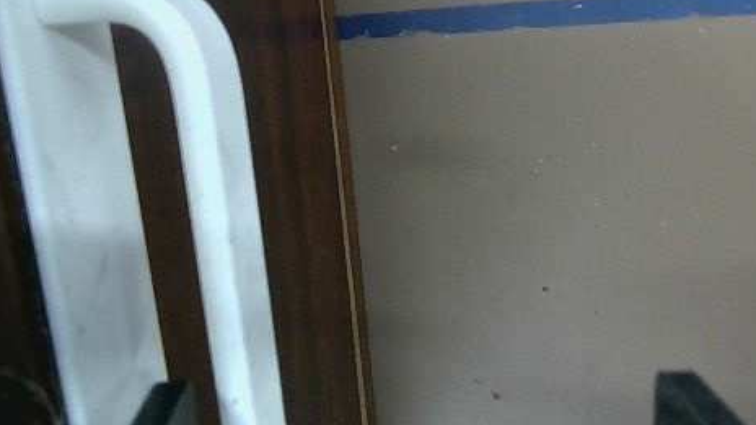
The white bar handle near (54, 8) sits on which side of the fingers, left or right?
left
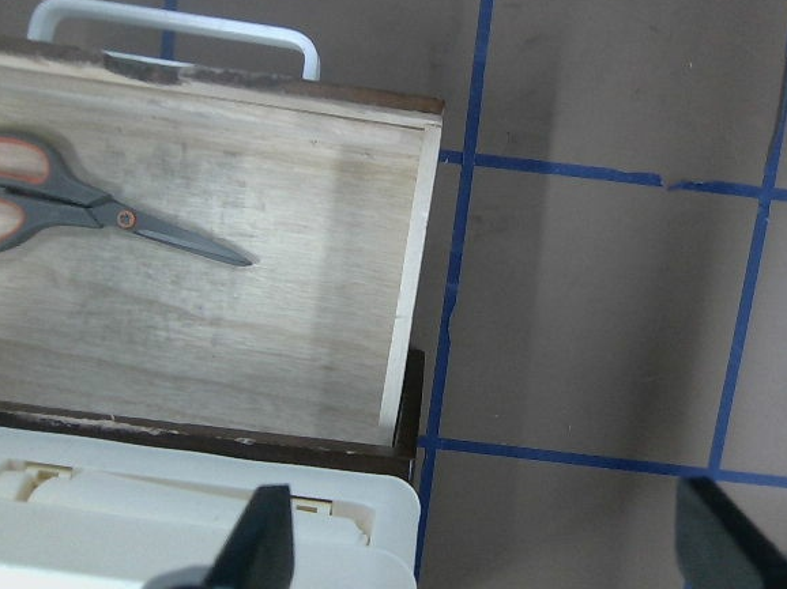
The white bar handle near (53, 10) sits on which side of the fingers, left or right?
left
